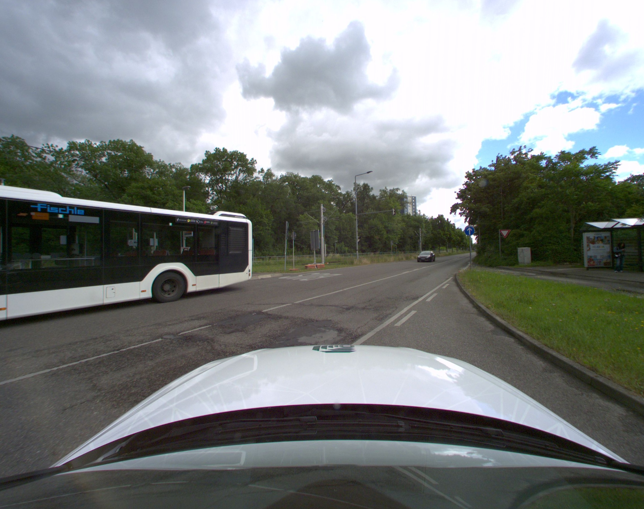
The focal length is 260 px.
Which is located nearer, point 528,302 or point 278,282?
point 528,302

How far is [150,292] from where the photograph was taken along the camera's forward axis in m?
7.75

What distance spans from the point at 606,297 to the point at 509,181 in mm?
26474

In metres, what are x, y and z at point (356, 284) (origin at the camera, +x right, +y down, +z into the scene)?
(1.59, 1.35, 11.68)

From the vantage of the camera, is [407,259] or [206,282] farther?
[407,259]

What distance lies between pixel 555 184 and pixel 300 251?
40.9 m

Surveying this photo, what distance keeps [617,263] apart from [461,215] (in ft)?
77.1

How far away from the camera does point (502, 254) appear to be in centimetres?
2330

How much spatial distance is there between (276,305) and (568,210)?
25.4m

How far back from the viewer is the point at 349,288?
10.7 meters

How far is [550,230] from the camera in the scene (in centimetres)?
1906

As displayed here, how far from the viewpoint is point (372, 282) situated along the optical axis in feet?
40.5

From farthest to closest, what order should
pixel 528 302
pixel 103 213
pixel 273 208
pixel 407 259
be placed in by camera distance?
pixel 273 208 > pixel 407 259 > pixel 103 213 > pixel 528 302

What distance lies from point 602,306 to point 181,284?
11.2 m

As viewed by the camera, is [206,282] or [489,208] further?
[489,208]

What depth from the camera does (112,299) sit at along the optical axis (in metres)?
7.02

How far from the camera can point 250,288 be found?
36.1 ft

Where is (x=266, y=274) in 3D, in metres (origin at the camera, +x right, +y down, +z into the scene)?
(-3.29, 1.19, 15.55)

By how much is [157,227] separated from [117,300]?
3.50 metres

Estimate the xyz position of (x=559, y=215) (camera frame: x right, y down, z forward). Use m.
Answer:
(19.57, -3.14, 20.39)

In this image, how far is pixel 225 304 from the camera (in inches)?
309

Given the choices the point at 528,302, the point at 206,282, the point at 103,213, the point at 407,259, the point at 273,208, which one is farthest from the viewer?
the point at 273,208

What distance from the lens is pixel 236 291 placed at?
10584 millimetres
